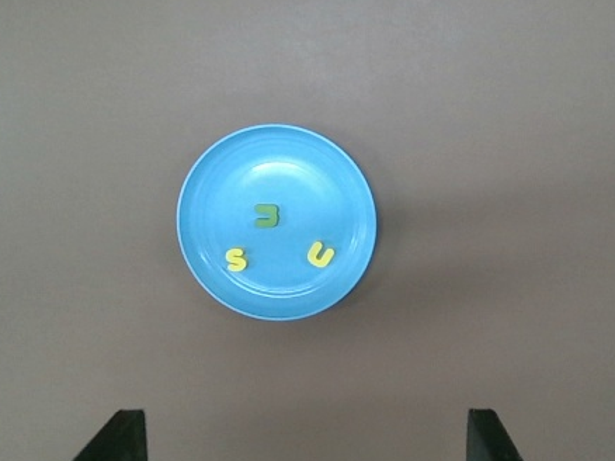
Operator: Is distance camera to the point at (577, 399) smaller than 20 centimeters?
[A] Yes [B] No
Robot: B
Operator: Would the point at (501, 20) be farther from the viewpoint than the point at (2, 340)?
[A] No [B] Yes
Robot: A
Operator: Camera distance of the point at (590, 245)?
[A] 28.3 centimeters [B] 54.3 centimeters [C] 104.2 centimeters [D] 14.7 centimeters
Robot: B
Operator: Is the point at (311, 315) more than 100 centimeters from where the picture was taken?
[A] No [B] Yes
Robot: A
